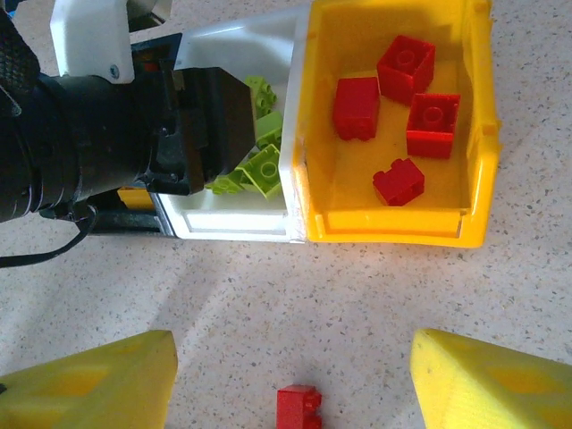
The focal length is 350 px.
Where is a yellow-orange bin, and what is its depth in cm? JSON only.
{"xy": [350, 31], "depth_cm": 27.7}
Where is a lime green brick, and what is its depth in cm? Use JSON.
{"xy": [261, 169], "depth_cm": 27.8}
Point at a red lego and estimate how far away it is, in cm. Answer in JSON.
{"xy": [406, 67], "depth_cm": 26.6}
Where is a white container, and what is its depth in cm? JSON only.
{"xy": [264, 45], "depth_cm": 30.6}
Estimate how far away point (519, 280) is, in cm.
23.7
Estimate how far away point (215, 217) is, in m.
0.286
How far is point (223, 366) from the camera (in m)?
0.293
